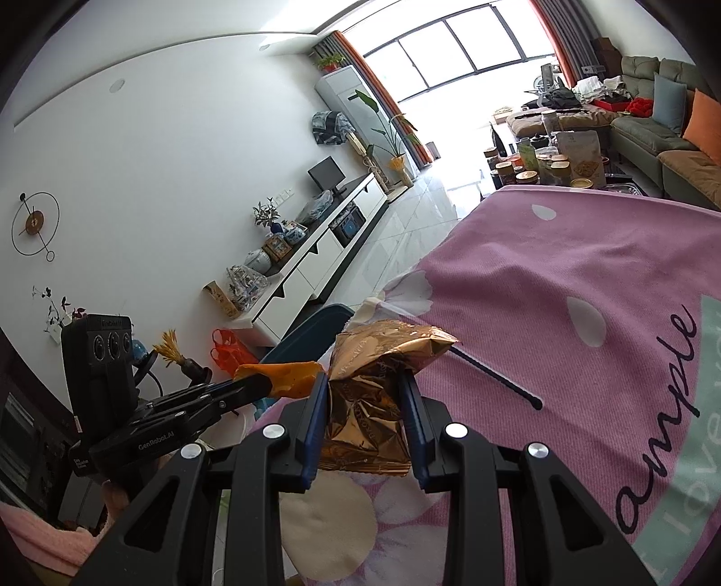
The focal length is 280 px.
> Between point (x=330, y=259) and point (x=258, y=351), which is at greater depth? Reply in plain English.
Point (x=330, y=259) is the farther one.
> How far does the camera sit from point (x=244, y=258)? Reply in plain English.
Maybe 5.9 feet.
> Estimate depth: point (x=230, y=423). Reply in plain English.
Maybe 4.7 feet.
